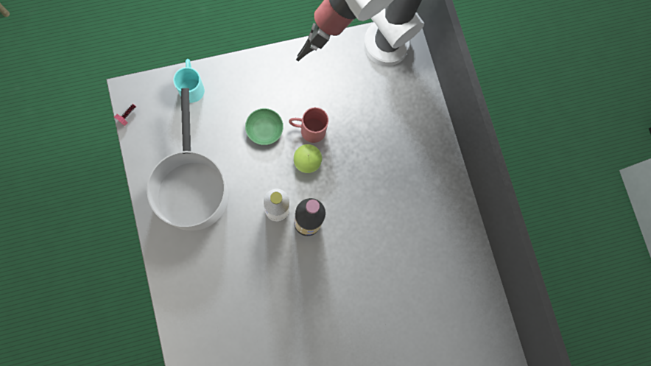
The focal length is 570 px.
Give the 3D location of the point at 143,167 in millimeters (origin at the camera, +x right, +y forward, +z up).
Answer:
(-508, 1601, 43)

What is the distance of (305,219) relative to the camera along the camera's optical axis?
1.386 metres

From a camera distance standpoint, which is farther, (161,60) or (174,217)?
(161,60)

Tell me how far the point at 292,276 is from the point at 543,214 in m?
1.515

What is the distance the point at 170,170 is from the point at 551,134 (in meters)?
1.868

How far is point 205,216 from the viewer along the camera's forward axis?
1.583 metres

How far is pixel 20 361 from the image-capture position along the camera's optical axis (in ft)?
7.685

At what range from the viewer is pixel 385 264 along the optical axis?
1597 millimetres

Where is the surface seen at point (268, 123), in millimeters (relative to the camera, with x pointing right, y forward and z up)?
(-164, 1648, 171)

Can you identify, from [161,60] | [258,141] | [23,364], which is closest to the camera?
[258,141]

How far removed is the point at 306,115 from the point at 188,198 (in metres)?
0.400

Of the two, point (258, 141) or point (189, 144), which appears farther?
point (258, 141)

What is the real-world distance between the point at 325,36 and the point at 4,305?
1.939m

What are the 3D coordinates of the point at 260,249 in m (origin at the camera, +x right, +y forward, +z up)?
(-0.180, 1.581, -0.183)

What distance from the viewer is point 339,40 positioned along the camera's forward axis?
171.7 centimetres

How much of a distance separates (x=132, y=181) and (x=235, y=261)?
0.362 metres

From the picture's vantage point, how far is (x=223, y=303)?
154.5cm

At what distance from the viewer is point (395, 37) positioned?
5.006ft

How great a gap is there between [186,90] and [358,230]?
602 mm

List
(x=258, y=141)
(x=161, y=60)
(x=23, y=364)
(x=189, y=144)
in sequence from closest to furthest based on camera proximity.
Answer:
(x=189, y=144)
(x=258, y=141)
(x=23, y=364)
(x=161, y=60)

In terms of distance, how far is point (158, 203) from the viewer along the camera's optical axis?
157.6 cm

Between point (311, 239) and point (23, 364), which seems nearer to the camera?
point (311, 239)

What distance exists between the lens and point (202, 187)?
1598 millimetres
